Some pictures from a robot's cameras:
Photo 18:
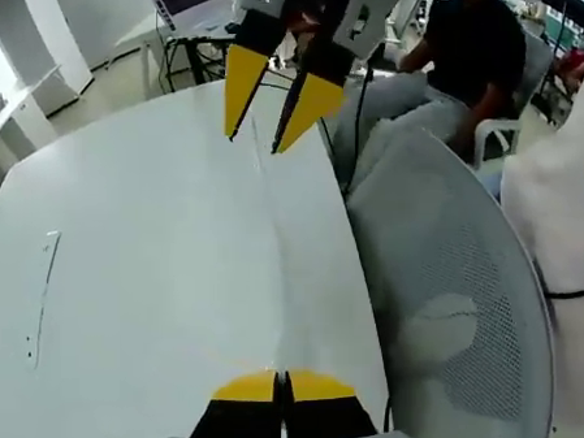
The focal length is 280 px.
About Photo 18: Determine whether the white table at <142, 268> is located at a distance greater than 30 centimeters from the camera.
Yes.
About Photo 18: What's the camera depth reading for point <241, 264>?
Approx. 37 centimeters.
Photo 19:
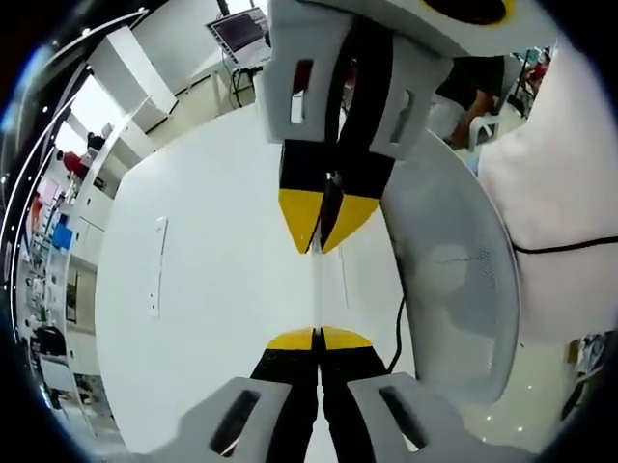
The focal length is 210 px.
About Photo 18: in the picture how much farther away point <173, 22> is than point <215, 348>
Approx. 26 centimeters.
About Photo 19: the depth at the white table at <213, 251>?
Approx. 42 centimeters.
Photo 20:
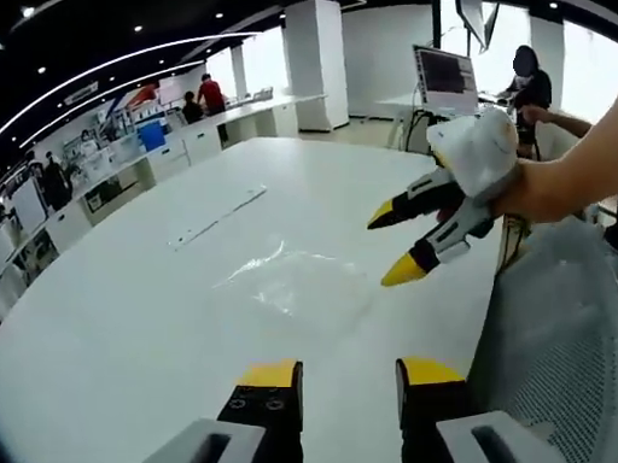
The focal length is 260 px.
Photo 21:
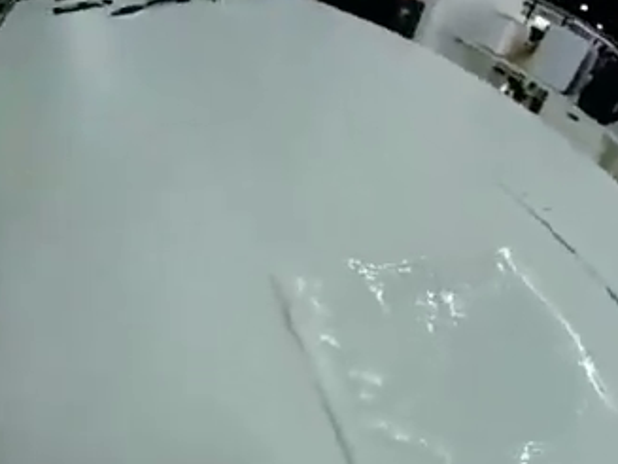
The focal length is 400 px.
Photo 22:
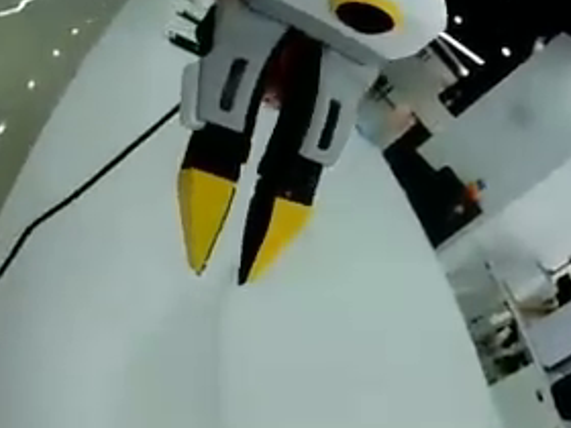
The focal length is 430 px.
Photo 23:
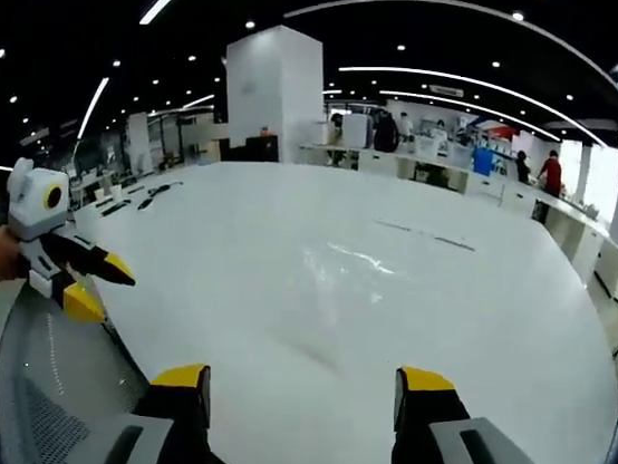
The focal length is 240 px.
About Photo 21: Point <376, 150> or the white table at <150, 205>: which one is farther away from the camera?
Point <376, 150>.
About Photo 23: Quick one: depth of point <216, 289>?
Approx. 34 centimeters.
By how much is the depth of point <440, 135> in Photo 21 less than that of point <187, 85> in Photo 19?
252 centimeters.
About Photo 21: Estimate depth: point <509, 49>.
Approx. 226 centimeters.
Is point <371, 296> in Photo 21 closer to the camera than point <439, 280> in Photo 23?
Yes.
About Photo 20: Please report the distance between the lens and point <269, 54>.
Approx. 458 centimeters.
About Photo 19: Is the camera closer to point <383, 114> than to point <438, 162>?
Yes.
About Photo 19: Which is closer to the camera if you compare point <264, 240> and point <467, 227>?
Point <467, 227>.
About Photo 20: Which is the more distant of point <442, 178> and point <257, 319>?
Point <257, 319>.
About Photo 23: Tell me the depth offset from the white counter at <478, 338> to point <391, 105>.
Approx. 529 centimeters.
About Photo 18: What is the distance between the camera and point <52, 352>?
Approx. 29 centimeters.
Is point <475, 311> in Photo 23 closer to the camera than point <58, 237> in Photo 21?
No.
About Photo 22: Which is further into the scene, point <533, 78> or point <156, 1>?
Point <533, 78>.
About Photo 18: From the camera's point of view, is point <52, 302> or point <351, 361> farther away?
Point <52, 302>.
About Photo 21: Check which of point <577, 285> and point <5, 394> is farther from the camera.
Point <577, 285>.
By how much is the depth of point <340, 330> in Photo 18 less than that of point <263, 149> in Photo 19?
21 centimeters.
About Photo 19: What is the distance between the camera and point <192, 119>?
Approx. 233 centimeters.
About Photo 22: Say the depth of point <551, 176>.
Approx. 250 centimeters.
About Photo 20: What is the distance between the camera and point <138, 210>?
Approx. 78 centimeters.
